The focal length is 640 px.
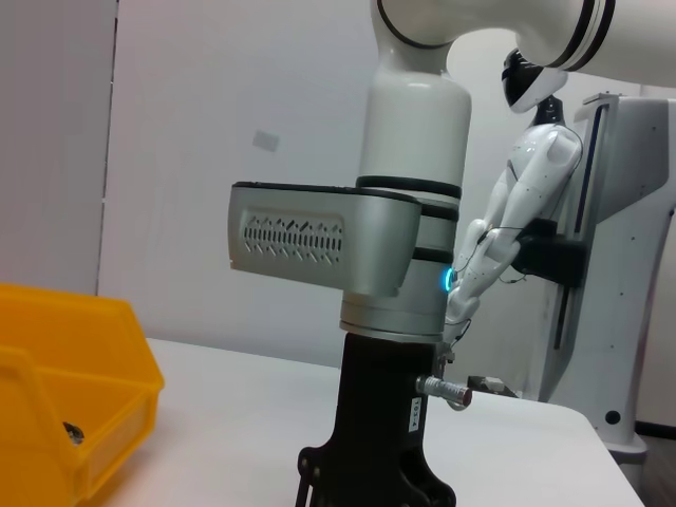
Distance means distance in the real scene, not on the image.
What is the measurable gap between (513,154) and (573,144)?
0.193 metres

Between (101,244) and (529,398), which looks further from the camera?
(529,398)

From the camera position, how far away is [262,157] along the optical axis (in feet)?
2.607

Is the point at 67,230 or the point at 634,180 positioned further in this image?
the point at 634,180

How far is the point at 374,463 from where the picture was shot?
339mm

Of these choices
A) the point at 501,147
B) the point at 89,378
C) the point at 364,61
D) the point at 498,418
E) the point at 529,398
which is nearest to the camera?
the point at 89,378

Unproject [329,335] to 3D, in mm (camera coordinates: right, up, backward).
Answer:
(-2, -101, -819)

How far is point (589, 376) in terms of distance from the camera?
196.6 cm

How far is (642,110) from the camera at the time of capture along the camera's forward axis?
5.942 feet

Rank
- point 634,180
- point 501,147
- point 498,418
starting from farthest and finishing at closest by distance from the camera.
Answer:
point 501,147 > point 634,180 > point 498,418

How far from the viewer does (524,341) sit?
2.434m

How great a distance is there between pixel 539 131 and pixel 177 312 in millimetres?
1400

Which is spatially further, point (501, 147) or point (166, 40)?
point (501, 147)

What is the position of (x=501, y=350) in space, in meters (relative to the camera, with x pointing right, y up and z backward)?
(0.649, -0.358, -2.463)

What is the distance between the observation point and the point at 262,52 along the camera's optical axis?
77.6 cm

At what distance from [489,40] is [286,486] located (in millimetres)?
2218

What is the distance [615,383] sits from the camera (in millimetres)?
1963

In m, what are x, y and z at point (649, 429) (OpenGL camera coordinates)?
(1.358, -0.740, -2.774)

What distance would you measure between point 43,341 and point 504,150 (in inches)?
86.02

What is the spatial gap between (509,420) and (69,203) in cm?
54.5

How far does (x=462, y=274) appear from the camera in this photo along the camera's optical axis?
1.942m

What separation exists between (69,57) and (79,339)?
1.175 feet

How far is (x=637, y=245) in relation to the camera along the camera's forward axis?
1.881 metres
